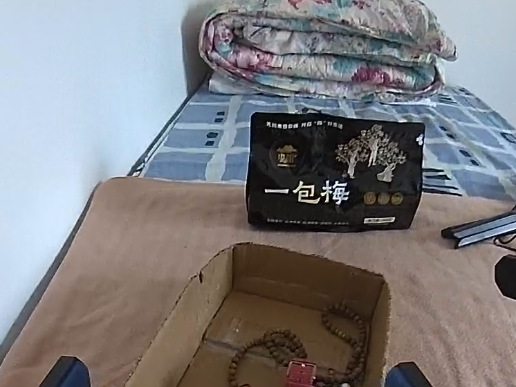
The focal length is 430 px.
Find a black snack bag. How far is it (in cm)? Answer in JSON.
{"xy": [325, 174], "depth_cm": 52.6}
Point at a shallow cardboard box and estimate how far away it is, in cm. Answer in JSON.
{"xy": [252, 289], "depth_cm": 44.9}
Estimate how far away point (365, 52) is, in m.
1.060
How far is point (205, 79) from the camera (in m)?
1.300
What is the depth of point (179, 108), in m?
1.092
